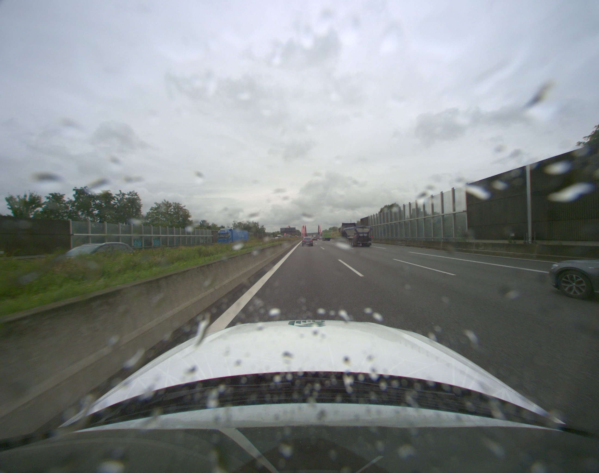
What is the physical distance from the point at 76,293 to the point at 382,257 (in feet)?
50.2

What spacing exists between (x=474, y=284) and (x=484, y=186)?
17428mm

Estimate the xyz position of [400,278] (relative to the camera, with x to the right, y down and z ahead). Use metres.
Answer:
(3.34, 1.49, 7.75)

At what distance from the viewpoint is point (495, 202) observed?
728 inches

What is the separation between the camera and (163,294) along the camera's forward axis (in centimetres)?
367

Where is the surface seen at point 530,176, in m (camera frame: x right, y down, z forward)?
(15.83, -4.08, 15.67)

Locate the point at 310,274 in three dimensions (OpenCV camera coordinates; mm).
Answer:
(262, 1559, 9071)

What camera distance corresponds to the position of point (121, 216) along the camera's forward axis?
4786 cm

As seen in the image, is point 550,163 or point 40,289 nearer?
point 40,289

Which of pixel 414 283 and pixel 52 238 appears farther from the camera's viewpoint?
pixel 52 238

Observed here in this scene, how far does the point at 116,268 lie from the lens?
520 centimetres

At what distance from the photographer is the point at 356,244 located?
98.0 feet

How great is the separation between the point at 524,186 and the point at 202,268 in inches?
850

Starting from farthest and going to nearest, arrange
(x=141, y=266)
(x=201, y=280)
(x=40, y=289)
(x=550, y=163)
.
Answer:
(x=550, y=163), (x=141, y=266), (x=201, y=280), (x=40, y=289)

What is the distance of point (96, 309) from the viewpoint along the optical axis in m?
2.51

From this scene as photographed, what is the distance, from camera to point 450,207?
24.7 metres

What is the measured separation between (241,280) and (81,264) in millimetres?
3927

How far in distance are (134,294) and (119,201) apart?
62091 mm

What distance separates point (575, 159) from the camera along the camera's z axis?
1302cm

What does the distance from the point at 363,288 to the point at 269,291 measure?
8.80 ft

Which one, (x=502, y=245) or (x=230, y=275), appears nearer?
(x=230, y=275)

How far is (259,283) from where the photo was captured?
743 centimetres

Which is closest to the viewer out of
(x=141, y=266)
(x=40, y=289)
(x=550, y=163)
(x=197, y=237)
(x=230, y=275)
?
(x=40, y=289)
